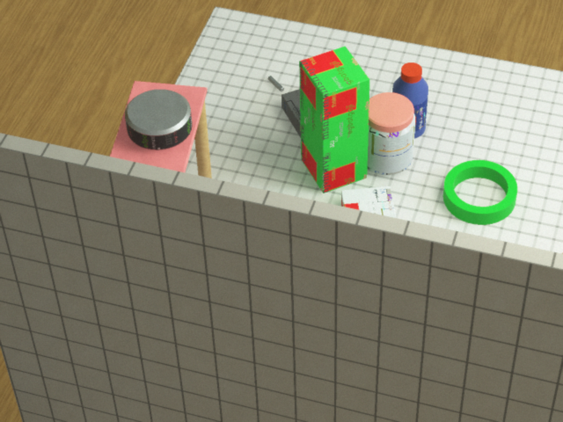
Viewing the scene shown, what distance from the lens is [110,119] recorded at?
3.319 meters

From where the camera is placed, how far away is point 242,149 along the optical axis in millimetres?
2043

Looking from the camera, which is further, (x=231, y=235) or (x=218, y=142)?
(x=218, y=142)

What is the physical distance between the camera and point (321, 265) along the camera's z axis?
55.62 inches

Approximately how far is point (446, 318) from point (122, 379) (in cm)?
46.4

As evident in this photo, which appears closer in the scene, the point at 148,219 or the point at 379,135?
the point at 148,219

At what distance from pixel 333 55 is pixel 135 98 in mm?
277

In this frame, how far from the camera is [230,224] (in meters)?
1.410

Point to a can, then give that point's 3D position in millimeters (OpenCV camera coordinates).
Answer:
[158, 120], at (-156, -116, 1785)

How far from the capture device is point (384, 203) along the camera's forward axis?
6.325 ft

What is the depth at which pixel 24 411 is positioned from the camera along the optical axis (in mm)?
1827

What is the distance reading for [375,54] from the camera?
2172 mm

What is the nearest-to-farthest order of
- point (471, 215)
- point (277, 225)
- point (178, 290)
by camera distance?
point (277, 225), point (178, 290), point (471, 215)

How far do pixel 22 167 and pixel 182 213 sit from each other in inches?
6.91

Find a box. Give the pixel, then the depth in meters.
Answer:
(334, 119), 1.879 meters

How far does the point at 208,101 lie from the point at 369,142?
28.4 centimetres

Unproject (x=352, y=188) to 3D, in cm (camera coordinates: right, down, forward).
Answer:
(10.0, -3.2, 198.6)

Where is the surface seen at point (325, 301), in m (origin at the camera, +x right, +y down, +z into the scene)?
(0.045, 0.094, 1.455)

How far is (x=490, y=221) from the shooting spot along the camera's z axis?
1.931 metres
